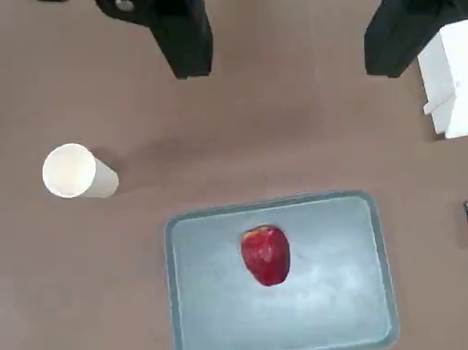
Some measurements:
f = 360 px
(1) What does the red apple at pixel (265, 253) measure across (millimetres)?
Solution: roughly 71 mm
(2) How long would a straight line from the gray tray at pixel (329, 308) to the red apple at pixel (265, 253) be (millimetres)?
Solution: roughly 155 mm
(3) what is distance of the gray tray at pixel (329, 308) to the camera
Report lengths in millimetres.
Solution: roughly 565 mm
